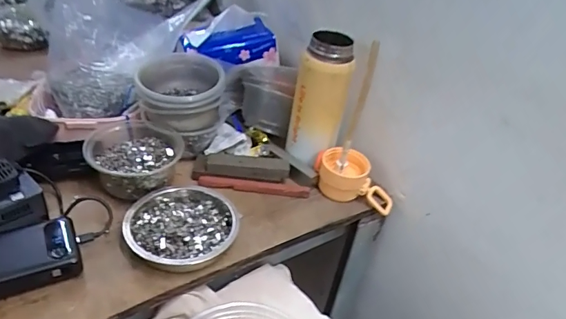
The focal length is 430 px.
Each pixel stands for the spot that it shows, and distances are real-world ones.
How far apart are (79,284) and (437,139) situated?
42.9cm

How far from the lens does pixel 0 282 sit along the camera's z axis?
16.66 inches

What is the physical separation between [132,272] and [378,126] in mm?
347

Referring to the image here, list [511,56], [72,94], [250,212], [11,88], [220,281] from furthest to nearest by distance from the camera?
[11,88], [72,94], [250,212], [220,281], [511,56]

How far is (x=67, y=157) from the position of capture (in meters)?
0.612

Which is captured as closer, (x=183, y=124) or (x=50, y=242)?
(x=50, y=242)

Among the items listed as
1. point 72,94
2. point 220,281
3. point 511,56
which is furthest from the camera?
point 72,94

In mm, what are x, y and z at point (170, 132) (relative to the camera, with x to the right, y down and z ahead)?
(-155, -38, 600)

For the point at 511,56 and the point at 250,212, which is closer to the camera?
the point at 511,56

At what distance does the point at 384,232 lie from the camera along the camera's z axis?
647 millimetres

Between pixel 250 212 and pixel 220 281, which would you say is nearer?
pixel 220 281

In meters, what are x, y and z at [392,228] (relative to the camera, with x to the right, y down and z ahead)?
(0.161, 0.102, 0.640)

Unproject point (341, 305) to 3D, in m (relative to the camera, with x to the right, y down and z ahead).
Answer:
(0.097, 0.242, 0.722)

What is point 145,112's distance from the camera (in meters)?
0.613

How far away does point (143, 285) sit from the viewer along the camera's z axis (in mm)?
456

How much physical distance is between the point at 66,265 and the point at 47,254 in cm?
2.2

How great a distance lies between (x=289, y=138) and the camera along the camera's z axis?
61.6 centimetres

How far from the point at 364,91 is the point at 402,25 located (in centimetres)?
8.6

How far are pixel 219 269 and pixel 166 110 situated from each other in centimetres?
23.0

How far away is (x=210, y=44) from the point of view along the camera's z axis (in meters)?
0.663

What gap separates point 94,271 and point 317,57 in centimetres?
35.7

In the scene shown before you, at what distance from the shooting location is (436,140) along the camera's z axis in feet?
1.732

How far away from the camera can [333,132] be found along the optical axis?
61.2cm
